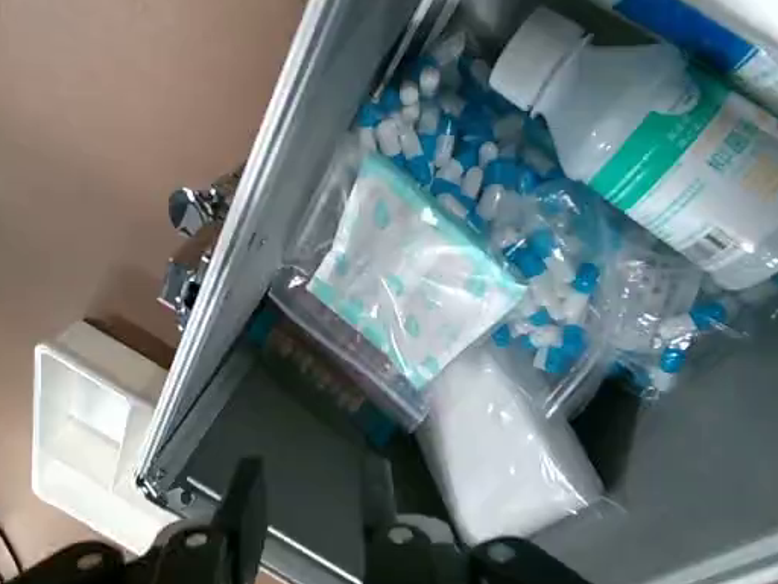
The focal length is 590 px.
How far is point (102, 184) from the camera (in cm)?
31.6
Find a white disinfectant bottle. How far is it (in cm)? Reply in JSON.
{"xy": [649, 139], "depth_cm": 16.0}
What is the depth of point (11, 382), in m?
0.489
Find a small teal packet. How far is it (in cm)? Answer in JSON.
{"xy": [412, 268], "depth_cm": 20.1}
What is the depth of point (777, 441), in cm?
15.9
